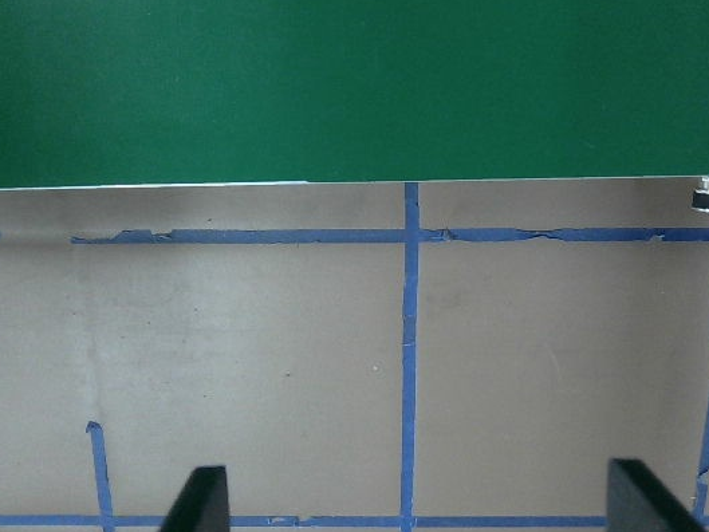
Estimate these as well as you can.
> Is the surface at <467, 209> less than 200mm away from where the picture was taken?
no
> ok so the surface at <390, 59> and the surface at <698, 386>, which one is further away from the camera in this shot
the surface at <698, 386>
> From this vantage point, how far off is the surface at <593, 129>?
358mm
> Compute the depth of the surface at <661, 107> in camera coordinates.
354mm
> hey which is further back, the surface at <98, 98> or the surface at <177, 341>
the surface at <177, 341>
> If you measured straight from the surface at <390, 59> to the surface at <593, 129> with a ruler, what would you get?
124mm
